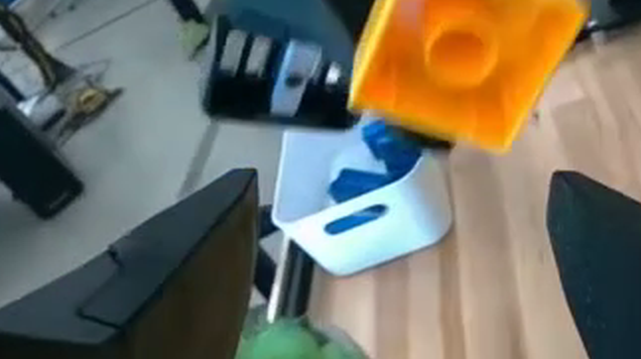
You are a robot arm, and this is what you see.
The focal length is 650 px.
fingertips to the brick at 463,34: 0.9 cm to the right, then 2.4 cm up, then 1.9 cm forward.
